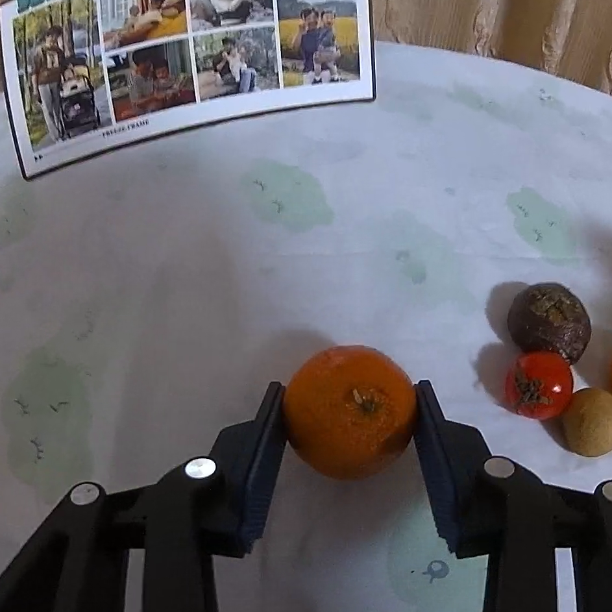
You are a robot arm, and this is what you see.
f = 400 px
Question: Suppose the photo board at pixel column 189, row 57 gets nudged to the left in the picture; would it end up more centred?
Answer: no

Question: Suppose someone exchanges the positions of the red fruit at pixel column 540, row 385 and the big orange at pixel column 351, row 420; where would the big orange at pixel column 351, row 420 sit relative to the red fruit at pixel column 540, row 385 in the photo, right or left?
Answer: right

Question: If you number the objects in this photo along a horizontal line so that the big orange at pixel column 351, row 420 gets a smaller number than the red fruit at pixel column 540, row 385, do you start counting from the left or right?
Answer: left

